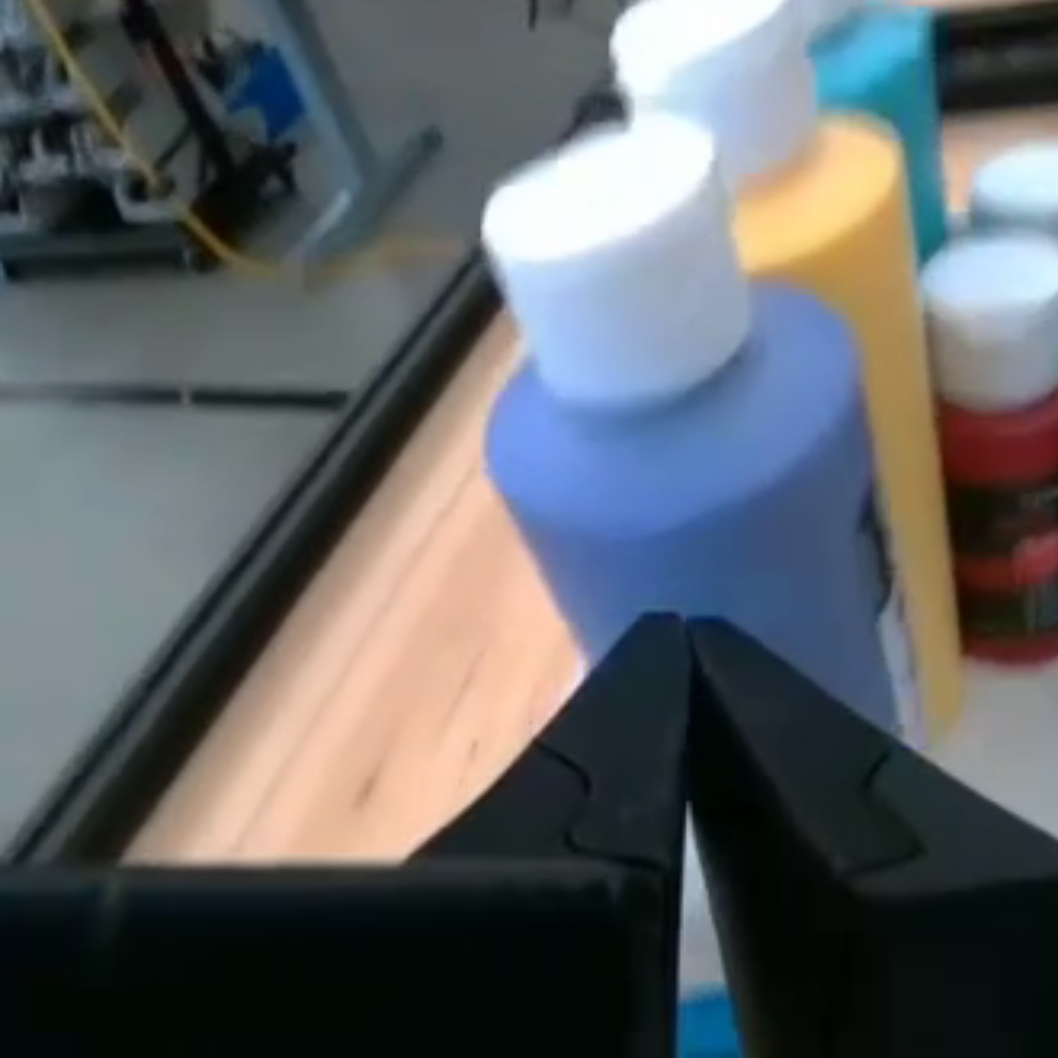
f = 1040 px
If a scanner read this picture from top to bottom, which of the yellow bottle located at (x=706, y=36) or the white cap located at (x=607, y=219) would get scanned last?
Answer: The white cap.
Taking max over x of the image's centre point and the yellow bottle located at (x=706, y=36), which would be picked, the object or the centre?
Answer: The object.
